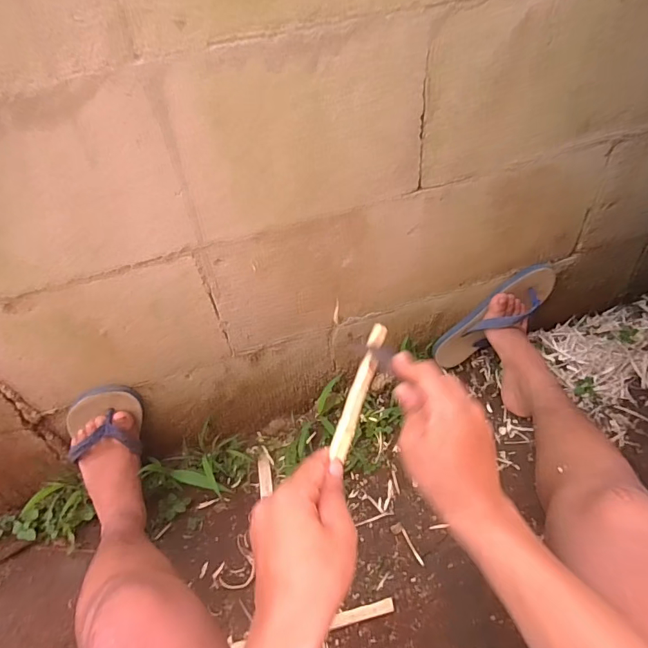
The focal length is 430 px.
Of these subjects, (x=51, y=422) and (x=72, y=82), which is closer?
(x=72, y=82)

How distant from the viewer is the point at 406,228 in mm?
608

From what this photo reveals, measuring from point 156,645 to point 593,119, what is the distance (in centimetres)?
74.8

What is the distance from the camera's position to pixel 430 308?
2.413 ft

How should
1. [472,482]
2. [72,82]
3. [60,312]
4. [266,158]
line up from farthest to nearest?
1. [60,312]
2. [266,158]
3. [72,82]
4. [472,482]

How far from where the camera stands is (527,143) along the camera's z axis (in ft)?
1.88

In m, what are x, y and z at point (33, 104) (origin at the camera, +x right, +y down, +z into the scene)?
(-0.261, -0.196, 0.384)

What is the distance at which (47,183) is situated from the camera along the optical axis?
43.5cm

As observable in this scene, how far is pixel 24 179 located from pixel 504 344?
69.4cm

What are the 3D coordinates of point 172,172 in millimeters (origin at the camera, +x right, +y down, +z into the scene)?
(-162, -162, 461)

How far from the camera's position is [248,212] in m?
0.52

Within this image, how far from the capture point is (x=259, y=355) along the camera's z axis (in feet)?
2.27

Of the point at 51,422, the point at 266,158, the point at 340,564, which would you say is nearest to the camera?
the point at 340,564

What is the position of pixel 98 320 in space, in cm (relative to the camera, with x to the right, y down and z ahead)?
(-29.6, -0.5, 56.2)

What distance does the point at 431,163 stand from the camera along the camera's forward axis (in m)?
0.55

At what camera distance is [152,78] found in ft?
1.31

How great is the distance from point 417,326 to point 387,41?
0.45 m

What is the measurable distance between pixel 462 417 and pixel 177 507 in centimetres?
57.8

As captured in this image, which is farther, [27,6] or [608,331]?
[608,331]

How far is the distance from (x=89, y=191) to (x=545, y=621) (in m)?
0.54

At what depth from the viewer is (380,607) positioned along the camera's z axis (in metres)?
0.60

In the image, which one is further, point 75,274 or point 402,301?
point 402,301

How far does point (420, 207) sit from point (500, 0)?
232mm
